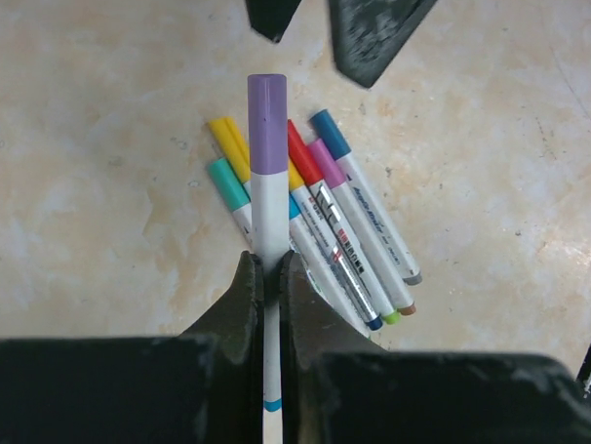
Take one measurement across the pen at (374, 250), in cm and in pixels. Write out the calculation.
Real size ~ 12.1 cm
Edge pixels: (315, 140), (409, 313)
Apparent size = sqrt((409 - 315)**2 + (313 - 140)**2) = 197 px
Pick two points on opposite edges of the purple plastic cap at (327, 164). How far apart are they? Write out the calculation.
Real size ~ 3.0 cm
Edge pixels: (315, 140), (338, 184)
Apparent size = sqrt((338 - 315)**2 + (184 - 140)**2) = 50 px
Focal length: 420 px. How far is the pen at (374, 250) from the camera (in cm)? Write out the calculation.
Distance = focal length * real size / apparent size = 420 * 12.1 / 197 = 25.8 cm
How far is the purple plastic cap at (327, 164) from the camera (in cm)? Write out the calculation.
Distance = focal length * real size / apparent size = 420 * 3.0 / 50 = 25.2 cm
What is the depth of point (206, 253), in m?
0.25
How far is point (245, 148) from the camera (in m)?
0.25
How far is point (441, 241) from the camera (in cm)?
27.4
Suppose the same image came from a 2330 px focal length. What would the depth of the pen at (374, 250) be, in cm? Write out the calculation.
Distance = focal length * real size / apparent size = 2330 * 12.1 / 197 = 143.1 cm
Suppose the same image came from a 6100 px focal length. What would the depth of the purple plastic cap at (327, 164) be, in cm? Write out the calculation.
Distance = focal length * real size / apparent size = 6100 * 3.0 / 50 = 366.0 cm
